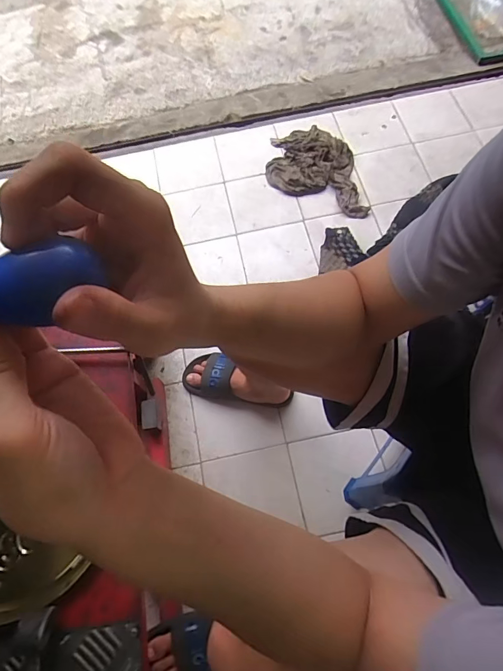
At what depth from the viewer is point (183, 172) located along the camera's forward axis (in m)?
1.201

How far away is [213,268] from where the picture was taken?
3.571ft

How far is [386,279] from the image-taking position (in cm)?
36.7

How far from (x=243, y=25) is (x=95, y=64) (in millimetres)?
556

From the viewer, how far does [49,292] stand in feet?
0.541

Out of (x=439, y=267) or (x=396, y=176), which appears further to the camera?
(x=396, y=176)

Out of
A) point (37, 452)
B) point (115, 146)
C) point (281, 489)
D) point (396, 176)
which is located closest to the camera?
point (37, 452)

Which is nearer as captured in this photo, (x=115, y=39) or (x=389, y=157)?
(x=389, y=157)

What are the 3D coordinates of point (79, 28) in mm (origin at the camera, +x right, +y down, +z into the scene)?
(-666, -1187, 1561)

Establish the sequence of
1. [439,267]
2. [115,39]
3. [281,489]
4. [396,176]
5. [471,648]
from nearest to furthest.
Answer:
1. [471,648]
2. [439,267]
3. [281,489]
4. [396,176]
5. [115,39]

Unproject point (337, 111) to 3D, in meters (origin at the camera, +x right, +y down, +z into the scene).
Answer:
(0.264, -0.687, 1.238)

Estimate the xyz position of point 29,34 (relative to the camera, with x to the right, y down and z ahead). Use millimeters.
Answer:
(-853, -1157, 1548)

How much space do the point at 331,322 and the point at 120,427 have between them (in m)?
0.205

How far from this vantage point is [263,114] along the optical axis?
1.283 meters

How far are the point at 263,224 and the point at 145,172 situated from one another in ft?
1.331

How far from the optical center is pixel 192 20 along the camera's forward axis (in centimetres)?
152.6

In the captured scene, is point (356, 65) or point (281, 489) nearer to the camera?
point (281, 489)

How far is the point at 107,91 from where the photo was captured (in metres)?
1.410

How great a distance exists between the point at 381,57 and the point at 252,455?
4.407 ft

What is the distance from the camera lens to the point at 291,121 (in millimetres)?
1227

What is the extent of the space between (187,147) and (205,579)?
4.094ft

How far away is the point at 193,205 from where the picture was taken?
1.185m

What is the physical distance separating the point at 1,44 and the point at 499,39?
176.7 cm
